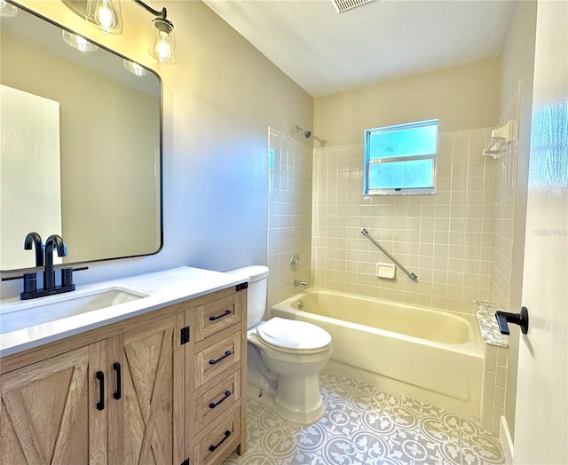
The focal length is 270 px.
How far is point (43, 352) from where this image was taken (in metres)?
0.70

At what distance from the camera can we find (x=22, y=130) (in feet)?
3.28

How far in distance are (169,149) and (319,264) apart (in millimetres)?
2005

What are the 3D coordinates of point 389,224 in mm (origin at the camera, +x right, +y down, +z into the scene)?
(1024, -82, 2623)

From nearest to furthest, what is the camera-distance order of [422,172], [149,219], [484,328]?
[149,219] < [484,328] < [422,172]

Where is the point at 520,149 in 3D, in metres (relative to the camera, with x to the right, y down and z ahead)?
(1.24, -0.43, 1.41)

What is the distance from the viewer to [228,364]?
1285mm

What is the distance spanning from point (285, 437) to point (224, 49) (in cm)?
245

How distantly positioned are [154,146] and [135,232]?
46cm

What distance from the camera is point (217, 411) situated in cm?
124

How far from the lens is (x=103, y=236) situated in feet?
4.10

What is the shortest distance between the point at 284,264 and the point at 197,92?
5.08 ft

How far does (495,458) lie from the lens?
141 centimetres

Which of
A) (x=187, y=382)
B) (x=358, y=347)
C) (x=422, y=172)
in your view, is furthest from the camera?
(x=422, y=172)

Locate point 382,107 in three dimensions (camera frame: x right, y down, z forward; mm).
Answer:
(944, -1200, 2594)

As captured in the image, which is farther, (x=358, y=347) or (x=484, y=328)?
(x=358, y=347)

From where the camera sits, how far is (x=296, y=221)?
2.71 m

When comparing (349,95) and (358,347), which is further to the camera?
(349,95)

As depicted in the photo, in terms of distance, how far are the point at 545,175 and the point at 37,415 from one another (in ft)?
4.38

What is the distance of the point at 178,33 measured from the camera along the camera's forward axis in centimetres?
152

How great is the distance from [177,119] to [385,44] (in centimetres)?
162

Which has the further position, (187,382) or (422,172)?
(422,172)

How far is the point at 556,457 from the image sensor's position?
0.42m
